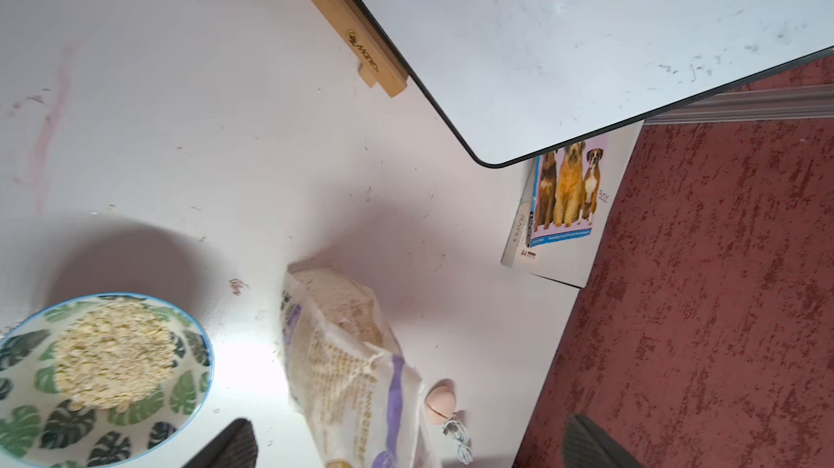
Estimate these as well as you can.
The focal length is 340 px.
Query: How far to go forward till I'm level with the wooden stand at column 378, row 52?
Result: About 24.8 centimeters
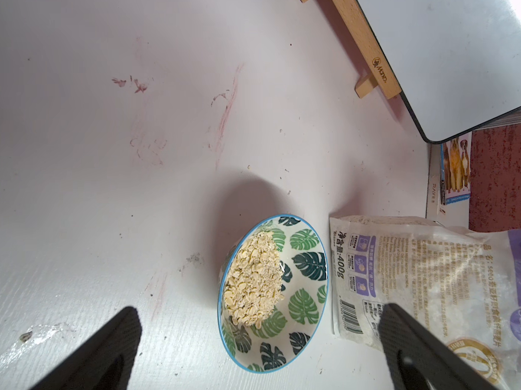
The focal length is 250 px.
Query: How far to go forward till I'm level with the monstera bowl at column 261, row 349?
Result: About 6.9 centimeters
